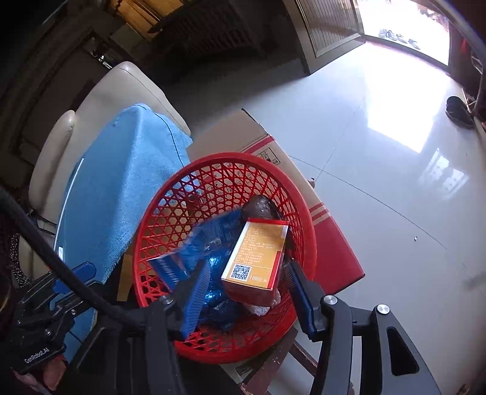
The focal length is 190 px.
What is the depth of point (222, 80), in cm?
143.7
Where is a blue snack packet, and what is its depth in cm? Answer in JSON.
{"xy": [170, 269], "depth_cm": 20.5}
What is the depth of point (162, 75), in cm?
186.0
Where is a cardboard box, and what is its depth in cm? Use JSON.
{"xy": [328, 243], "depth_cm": 26.6}
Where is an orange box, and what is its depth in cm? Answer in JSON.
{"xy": [258, 258], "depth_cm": 15.7}
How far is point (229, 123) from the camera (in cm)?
43.3
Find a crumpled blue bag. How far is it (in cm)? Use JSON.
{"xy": [217, 301], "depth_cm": 20.4}
